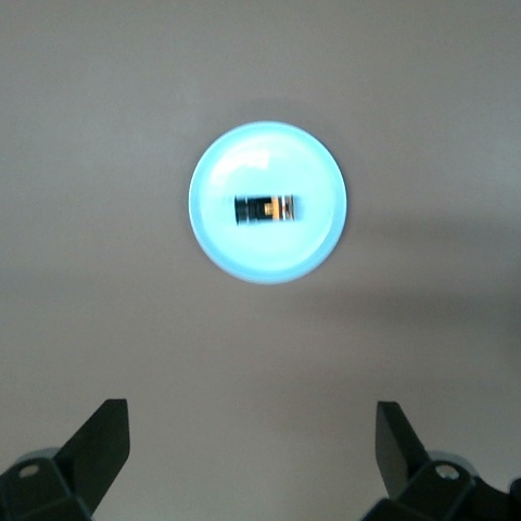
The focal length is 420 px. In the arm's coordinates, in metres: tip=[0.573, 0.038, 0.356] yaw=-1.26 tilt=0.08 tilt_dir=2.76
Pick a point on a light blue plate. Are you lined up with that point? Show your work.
Light blue plate: at (262, 157)
Going straight down, the gripper lands at: (285, 272)
Gap right in the image ≈ -0.024 m
Gap up in the image ≈ 0.137 m
Image right, in the arm's axes = (cos(yaw), sin(yaw)) = (cos(-1.26), sin(-1.26)) = (0.306, -0.952)
Image up, in the arm's axes = (-sin(yaw), cos(yaw)) = (0.952, 0.306)
Move = gap right · image right + gap up · image up = -0.024 · (0.306, -0.952) + 0.137 · (0.952, 0.306) = (0.123, 0.065) m
Goal = tip + move = (0.573, 0.038) + (0.123, 0.065) = (0.696, 0.103) m
Distance to move = √(0.123² + 0.065²) = 0.139 m
Lined up (within 0.02 m)? 0.139 ≥ 0.02, so no
